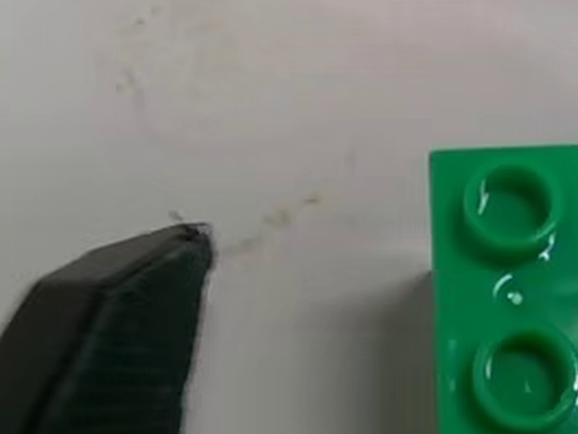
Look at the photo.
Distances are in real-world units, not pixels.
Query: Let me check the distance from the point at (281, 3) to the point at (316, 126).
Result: 2.2 cm
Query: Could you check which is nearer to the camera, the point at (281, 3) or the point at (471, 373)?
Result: The point at (471, 373)
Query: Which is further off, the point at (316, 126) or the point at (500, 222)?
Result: The point at (316, 126)
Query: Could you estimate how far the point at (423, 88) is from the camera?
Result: 12.6 cm
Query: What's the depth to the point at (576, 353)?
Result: 8.0 cm
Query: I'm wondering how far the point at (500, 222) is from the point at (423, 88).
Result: 4.3 cm
